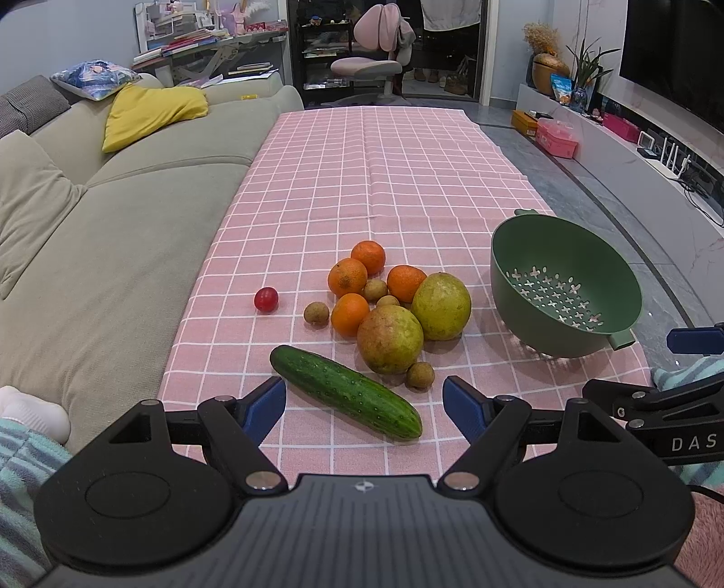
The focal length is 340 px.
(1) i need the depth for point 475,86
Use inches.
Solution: The camera is 102.7 in from point 475,86.
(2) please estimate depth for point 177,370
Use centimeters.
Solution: Roughly 32.8 cm from the viewpoint.
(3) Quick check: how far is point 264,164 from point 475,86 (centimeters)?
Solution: I get 292.5 cm.
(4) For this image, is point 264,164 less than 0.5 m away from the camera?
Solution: Nope.
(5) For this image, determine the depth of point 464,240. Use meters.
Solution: I'd estimate 0.469 m.
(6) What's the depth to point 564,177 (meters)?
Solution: Roughly 1.541 m from the viewpoint.
